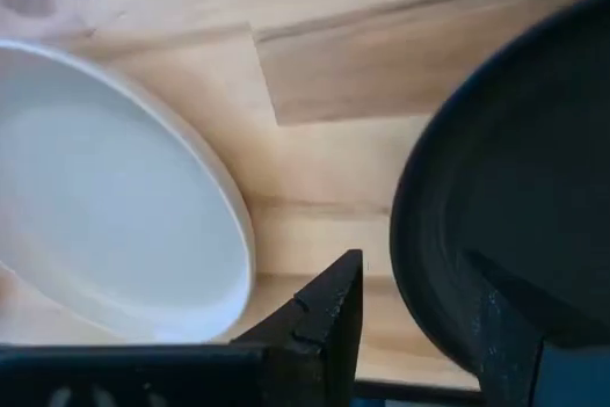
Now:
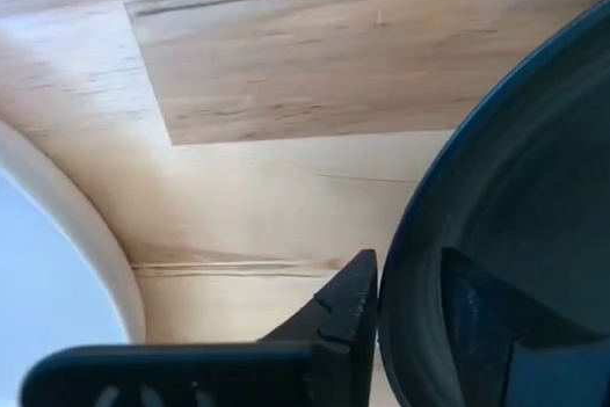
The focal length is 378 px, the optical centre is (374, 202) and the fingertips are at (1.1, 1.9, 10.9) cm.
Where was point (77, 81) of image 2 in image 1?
[220, 87]
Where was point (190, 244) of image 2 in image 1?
[287, 194]
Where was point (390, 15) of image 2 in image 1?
[418, 34]
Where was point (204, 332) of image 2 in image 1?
[293, 264]
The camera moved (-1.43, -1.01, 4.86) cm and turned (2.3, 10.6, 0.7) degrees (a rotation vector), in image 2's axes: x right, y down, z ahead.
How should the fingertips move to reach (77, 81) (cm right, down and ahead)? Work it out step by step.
Same point in image 1: (220, 87)
Lens distortion: small
Without the rotation = (220, 87) rotated by (-2.3, -10.6, -0.7) degrees = (132, 95)
Disparity in x = 132 - 77 = 55 px
Pixels from centre = 132 - 374 = -242 px
Depth = (focal length * move right - pixels from centre * move ahead) / disparity = (378 * (-1.43) - (-242) * 4.86) / 55 = (-540.54 - (-1176.12)) / 55 = 635.58 / 55 = 11.6 cm
Right of the camera: about -9.3 cm
Down from the camera: about -3.8 cm
From the fingertips = (right, down, depth) - fingertips = (-9.3, -3.8, 11.6) - (1.1, 1.9, 10.9) = (-10.4, -5.7, 0.7) cm
Would the fingertips close on that exact spot? no
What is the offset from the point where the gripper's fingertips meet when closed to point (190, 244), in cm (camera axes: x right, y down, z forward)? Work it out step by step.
Same point in image 1: (287, 194)
Lens distortion: small
Without the rotation = (287, 194) rotated by (-2.3, -10.6, -0.7) degrees = (209, 211)
Disparity in y = 211 - 244 = -33 px
Pixels from centre = 211 - 202 = 9 px
Depth = (focal length * move down - pixels from centre * move ahead) / disparity = (378 * (-1.01) - 9 * 4.86) / (-33) = (-381.78 - 43.74) / (-33) = -425.52 / (-33) = 12.9 cm
Right of the camera = (x - centre x) * depth / focal length = (190 - 374) * 12.9 / 378 = -6.3 cm
Down from the camera = (y - centre y) * depth / focal length = (244 - 202) * 12.9 / 378 = 1.4 cm
From the fingertips = (right, down, depth) - fingertips = (-6.3, 1.4, 12.9) - (1.1, 1.9, 10.9) = (-7.4, -0.5, 2.0) cm
Would the fingertips close on that exact spot? no
